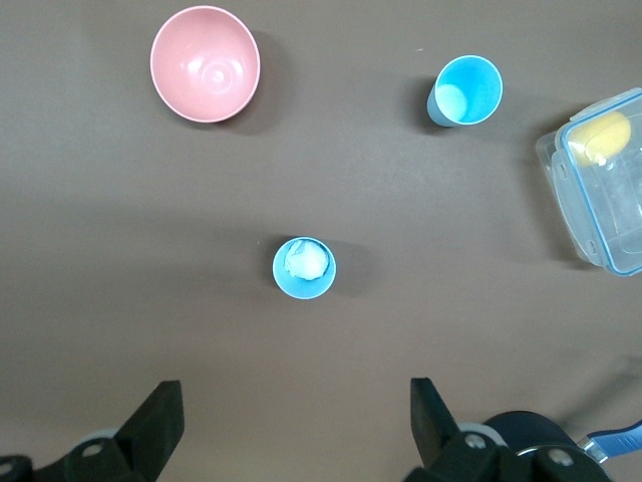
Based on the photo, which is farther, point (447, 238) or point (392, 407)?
point (392, 407)

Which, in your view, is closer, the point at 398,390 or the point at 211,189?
the point at 211,189

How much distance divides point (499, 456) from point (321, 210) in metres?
0.45

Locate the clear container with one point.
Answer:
(602, 220)

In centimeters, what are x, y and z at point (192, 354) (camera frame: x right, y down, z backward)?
(-19.3, 16.5, -56.7)

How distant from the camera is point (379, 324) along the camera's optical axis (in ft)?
1.83

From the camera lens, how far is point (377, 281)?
0.55 meters

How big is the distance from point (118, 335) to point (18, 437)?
0.757 feet

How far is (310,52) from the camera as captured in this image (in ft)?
1.66

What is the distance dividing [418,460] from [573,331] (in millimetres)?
297

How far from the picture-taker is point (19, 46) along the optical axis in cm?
51.2

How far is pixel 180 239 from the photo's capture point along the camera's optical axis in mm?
544

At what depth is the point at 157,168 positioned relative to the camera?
1.741 ft

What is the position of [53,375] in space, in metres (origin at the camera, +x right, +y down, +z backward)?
(-0.403, 0.198, -0.574)

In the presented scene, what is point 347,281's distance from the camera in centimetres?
54.9

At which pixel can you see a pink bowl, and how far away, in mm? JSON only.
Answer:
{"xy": [206, 64], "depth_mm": 495}

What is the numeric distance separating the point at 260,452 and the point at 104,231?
39.9 cm

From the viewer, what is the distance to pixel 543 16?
49.5 centimetres
